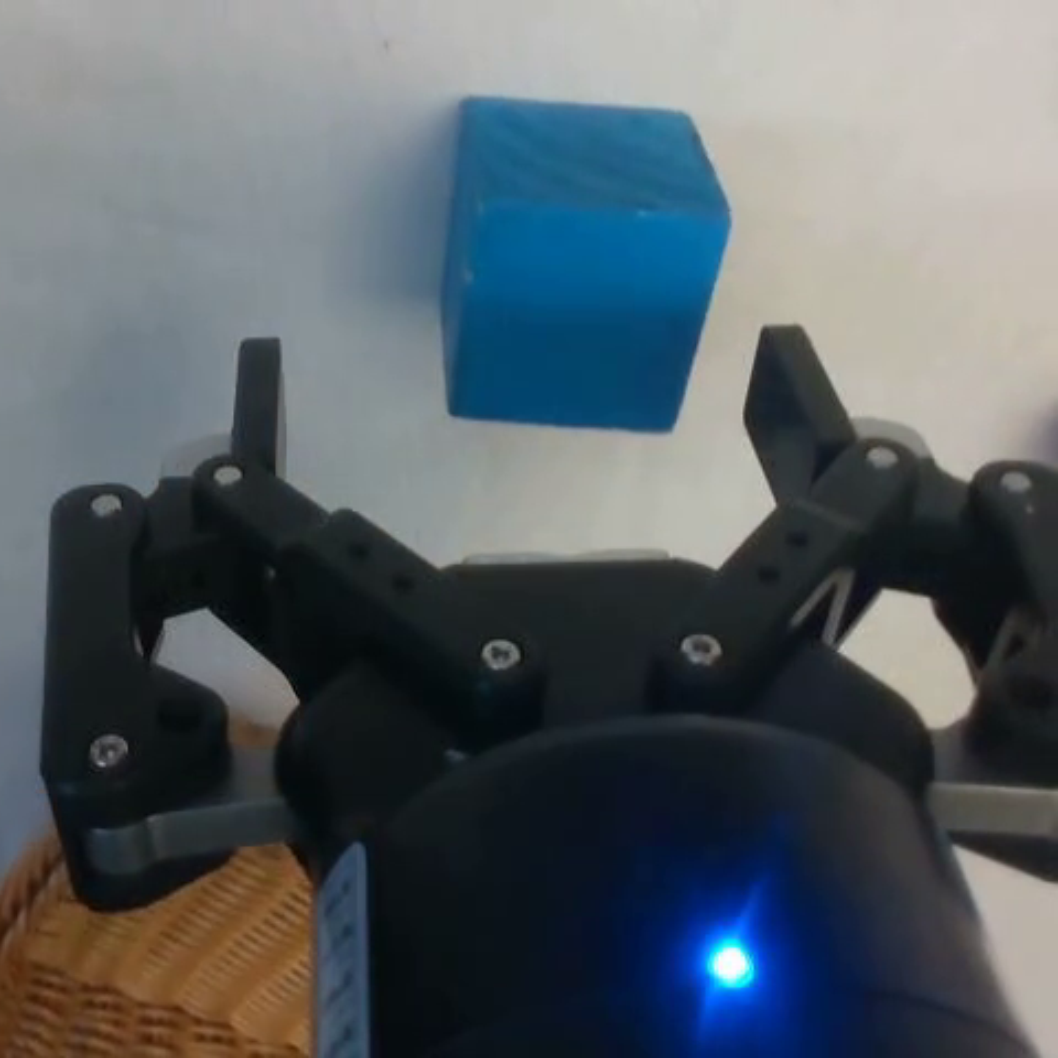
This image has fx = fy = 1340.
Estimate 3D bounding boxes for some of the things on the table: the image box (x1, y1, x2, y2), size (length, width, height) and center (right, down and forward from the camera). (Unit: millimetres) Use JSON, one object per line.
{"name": "blue wooden cube", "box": [441, 99, 730, 430], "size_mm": [48, 48, 55], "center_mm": [6, -58, 285]}

